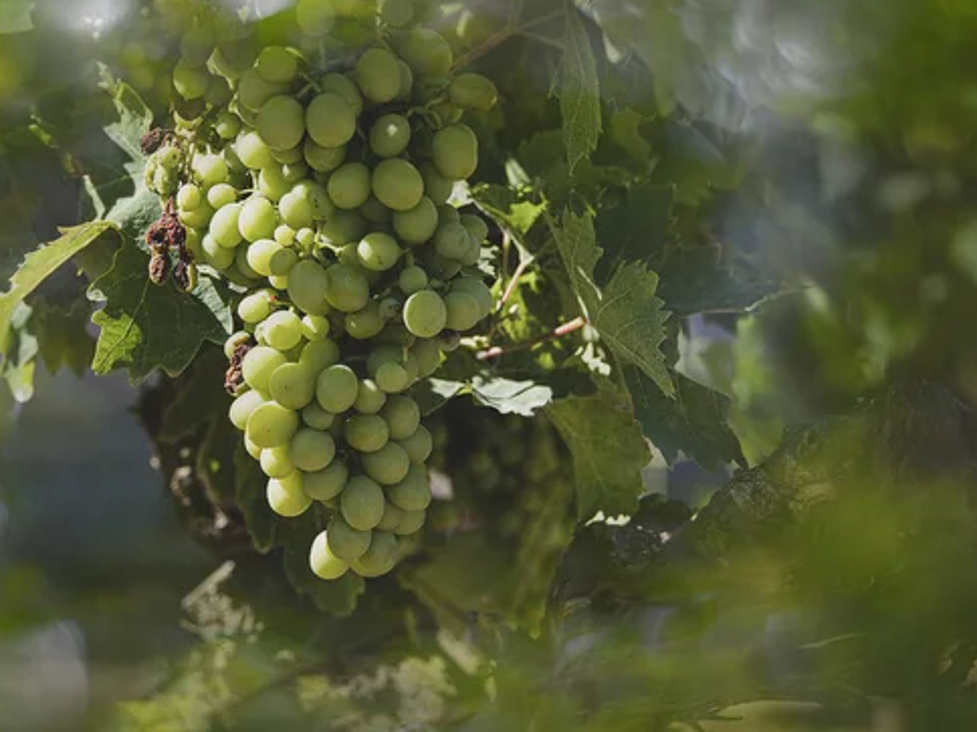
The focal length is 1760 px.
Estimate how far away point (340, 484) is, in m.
0.566
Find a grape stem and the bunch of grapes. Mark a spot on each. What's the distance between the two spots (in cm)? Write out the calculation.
Grape stem: at (533, 341), depth ≈ 67.6 cm
Bunch of grapes: at (332, 263), depth ≈ 57.3 cm
Difference in the image plane ≈ 7.9 cm
Depth difference = 67.6 - 57.3 = 10.3 cm
Straight-line distance = √(difference in the image plane² + depth difference²) = √(7.9² + 10.3²) = 13.0 cm
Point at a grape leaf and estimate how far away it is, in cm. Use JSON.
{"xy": [616, 301], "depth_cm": 61.2}
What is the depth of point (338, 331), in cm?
58.3
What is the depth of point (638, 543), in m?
0.706
